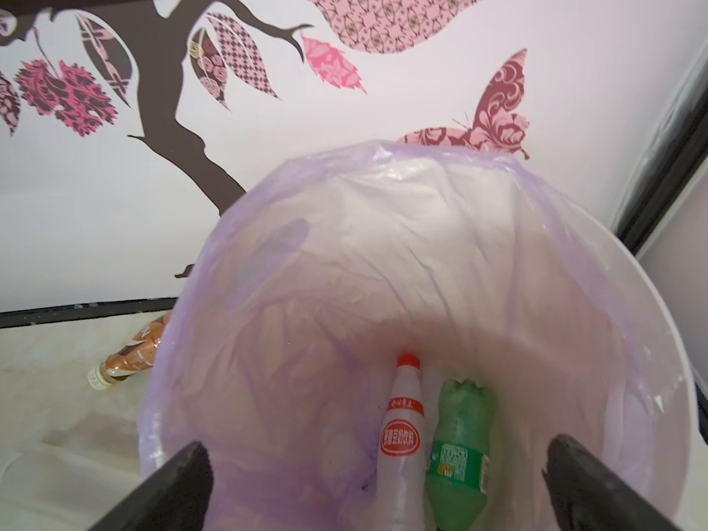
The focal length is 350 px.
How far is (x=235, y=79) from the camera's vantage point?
0.383 m

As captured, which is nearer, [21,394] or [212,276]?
[212,276]

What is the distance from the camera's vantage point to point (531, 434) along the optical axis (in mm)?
309

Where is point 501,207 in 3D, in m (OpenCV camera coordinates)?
(0.113, -0.042, 0.256)

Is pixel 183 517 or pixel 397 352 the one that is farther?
pixel 397 352

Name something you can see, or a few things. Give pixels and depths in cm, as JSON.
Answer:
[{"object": "white red-capped bottle", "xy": [400, 448], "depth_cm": 36.3}, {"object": "lilac liner", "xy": [431, 264], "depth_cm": 33.7}, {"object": "green bottle", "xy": [460, 448], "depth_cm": 34.7}]

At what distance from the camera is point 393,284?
36.2 cm

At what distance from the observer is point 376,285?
36.1 centimetres

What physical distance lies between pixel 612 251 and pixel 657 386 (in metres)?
0.072

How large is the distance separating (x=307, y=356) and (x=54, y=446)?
1.095 ft

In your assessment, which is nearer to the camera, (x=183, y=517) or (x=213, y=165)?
(x=183, y=517)

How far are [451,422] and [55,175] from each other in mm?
553

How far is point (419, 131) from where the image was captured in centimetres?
43.3

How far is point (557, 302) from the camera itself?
24.4 centimetres

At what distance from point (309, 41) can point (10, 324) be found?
2.165 ft

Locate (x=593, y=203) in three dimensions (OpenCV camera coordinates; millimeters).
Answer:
(377, -91, 518)

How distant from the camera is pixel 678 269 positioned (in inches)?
18.42

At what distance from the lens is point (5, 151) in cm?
43.6
